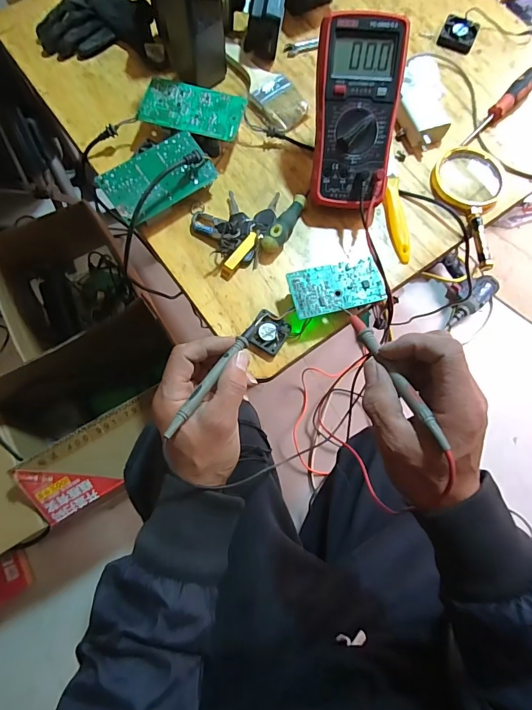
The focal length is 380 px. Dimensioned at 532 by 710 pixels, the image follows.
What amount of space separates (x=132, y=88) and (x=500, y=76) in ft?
1.684

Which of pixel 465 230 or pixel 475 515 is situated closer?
pixel 475 515

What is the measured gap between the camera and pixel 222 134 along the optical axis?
459mm

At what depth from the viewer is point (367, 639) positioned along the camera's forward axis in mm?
420

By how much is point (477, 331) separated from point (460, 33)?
684 millimetres

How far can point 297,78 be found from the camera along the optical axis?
0.524 metres

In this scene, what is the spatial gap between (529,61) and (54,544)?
124.6cm

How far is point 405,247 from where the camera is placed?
0.457 m

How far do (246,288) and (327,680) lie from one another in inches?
15.84

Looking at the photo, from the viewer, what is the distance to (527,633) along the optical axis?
24.6 centimetres

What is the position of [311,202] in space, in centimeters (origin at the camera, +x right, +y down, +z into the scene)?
(5.7, -18.9, 47.2)

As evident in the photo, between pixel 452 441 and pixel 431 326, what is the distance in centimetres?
83.7

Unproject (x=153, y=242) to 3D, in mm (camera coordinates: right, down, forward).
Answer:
(-133, -134, 456)

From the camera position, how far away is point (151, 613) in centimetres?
28.0

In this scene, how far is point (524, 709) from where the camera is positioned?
26.0 centimetres

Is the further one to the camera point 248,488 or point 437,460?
point 248,488

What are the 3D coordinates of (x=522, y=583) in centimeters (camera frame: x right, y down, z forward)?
(17.7, 15.7, 26.1)

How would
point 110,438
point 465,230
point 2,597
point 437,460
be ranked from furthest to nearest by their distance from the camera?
point 2,597 → point 110,438 → point 465,230 → point 437,460

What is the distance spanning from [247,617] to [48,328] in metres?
0.775

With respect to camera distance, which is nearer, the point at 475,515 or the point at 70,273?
the point at 475,515

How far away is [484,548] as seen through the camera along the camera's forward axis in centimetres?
27.1

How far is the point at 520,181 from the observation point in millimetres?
486

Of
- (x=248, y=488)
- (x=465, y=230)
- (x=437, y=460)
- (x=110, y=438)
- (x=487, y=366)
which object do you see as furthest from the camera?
(x=487, y=366)
